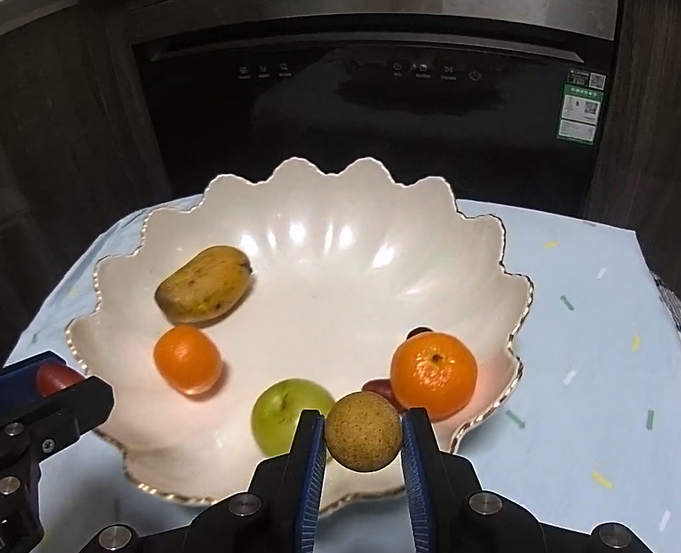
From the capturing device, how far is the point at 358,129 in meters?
0.499

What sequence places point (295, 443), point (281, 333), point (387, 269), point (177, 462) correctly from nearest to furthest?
point (295, 443) → point (177, 462) → point (281, 333) → point (387, 269)

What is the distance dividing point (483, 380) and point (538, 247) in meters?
0.190

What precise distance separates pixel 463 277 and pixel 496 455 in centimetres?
11.9

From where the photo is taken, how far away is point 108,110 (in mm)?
532

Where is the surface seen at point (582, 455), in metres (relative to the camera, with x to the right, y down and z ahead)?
(0.141, 0.103, 0.211)

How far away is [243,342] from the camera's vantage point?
0.978 feet

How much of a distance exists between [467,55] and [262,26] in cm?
23.1

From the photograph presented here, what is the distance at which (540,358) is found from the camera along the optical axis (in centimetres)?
26.9

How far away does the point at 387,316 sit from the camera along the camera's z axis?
30.4 centimetres

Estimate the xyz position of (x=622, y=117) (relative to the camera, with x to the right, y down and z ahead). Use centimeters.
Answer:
(30.1, -17.9, 37.8)

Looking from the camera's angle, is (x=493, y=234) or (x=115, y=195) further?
(x=115, y=195)

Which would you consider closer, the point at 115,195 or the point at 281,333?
the point at 281,333

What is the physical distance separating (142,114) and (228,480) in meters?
0.543

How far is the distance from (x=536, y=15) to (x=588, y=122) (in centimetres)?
12.9

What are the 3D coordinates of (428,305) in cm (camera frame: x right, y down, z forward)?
(6.1, 2.0, 30.0)

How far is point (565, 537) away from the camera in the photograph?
63mm

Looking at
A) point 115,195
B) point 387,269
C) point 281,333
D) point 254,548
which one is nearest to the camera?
point 254,548

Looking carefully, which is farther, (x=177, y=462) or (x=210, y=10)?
(x=210, y=10)

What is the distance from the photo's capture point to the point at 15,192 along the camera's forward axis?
1.337 feet

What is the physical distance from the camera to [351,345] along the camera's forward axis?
28.9cm

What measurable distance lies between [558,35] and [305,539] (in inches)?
18.27

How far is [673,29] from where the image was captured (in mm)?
289
